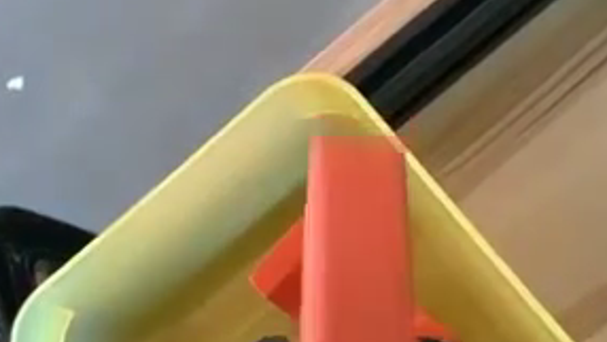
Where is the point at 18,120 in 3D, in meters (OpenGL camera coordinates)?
(-0.609, 0.106, -1.477)

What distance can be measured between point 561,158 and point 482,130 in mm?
28

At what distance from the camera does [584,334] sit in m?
0.208

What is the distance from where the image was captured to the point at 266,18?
4.419 ft

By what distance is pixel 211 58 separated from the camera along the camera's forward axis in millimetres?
1359

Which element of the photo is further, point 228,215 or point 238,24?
point 238,24

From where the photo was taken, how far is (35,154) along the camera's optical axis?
1.429 meters

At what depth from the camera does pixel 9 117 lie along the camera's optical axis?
148.9cm

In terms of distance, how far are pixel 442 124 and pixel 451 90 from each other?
13mm

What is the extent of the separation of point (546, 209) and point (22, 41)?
1.529m

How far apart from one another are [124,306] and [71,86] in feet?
4.275

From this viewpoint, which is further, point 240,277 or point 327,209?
point 240,277

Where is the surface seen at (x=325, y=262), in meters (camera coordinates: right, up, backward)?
(0.003, -0.013, -0.096)

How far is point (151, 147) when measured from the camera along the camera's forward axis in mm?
1336

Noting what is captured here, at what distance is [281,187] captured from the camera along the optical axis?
0.239m

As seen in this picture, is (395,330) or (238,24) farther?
(238,24)

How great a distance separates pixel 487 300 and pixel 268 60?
3.703 feet

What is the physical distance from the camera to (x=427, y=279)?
0.226 meters

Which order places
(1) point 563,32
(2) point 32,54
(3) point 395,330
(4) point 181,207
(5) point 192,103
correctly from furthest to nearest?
(2) point 32,54 → (5) point 192,103 → (1) point 563,32 → (4) point 181,207 → (3) point 395,330

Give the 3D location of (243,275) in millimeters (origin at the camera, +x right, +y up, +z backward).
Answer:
(-22, -39, -252)

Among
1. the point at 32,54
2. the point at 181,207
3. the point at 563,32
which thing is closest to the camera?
the point at 181,207

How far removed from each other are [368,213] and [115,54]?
1421 mm

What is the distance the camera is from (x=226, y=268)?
0.828ft
